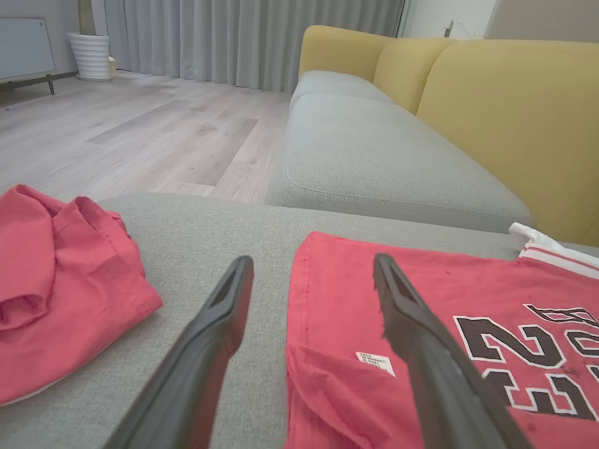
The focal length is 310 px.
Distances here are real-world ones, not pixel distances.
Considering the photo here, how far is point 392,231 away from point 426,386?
1.129 feet

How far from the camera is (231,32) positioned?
3.33 m

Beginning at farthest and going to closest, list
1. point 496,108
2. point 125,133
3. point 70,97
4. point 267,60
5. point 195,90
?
1. point 267,60
2. point 195,90
3. point 70,97
4. point 125,133
5. point 496,108

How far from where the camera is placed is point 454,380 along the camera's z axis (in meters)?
0.06

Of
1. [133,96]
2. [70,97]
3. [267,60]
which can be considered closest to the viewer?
[70,97]

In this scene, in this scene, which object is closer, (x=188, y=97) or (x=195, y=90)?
(x=188, y=97)

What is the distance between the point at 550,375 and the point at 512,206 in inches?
20.11

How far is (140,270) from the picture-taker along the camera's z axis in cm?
24.0

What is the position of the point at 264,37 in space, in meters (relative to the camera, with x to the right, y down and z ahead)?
(-0.372, -2.019, 3.357)

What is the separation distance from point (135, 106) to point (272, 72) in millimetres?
1762

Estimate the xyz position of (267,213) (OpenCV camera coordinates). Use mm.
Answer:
(-42, -14, 409)

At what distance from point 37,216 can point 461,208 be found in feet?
2.08

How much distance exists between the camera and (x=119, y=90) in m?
2.65

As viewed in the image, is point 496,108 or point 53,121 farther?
point 53,121

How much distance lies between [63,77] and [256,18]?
1.93 metres

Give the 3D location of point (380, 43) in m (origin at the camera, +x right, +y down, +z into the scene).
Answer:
(0.661, -1.483, 2.502)

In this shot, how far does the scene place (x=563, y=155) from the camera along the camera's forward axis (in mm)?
617

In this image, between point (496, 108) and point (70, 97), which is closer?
point (496, 108)

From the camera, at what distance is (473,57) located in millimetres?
1061

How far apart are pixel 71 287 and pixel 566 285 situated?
18.03 inches

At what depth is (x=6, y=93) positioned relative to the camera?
2160mm

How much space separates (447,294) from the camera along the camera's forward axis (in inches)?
11.02

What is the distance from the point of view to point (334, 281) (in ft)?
0.91
